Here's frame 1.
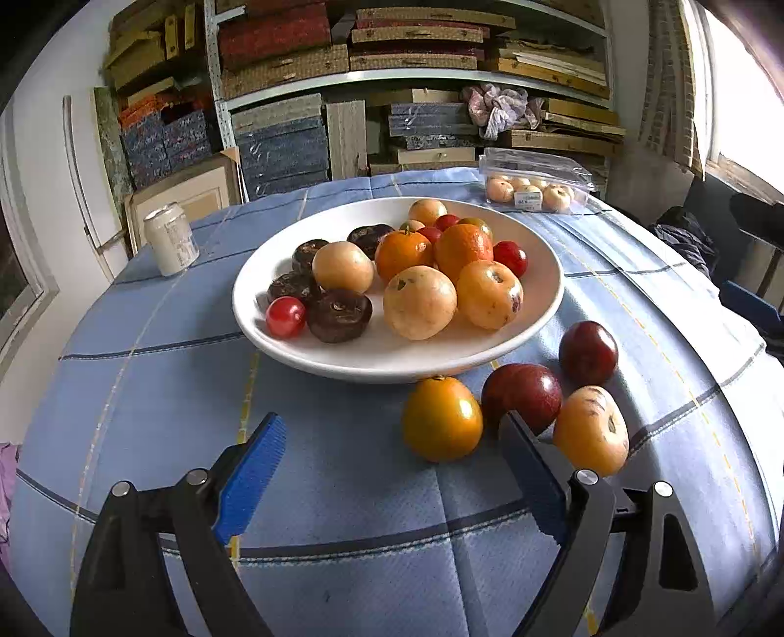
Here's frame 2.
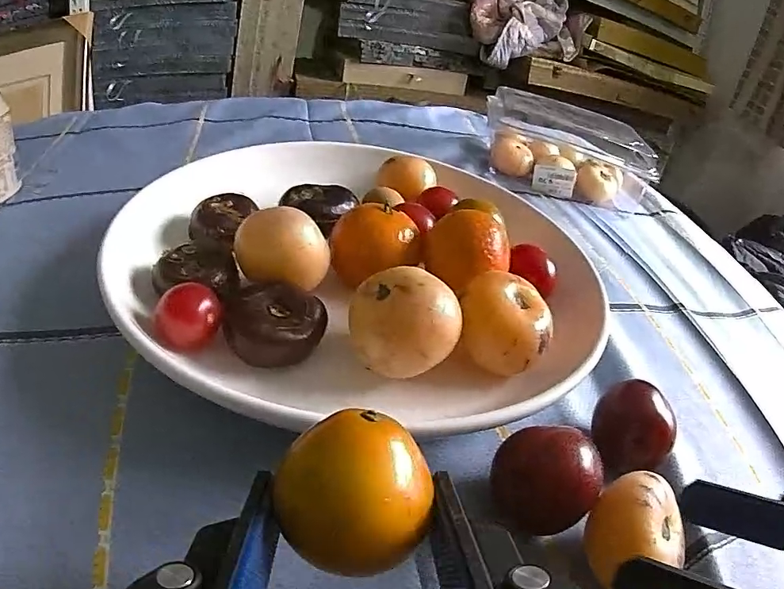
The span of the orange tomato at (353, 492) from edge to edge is 1.4 in.
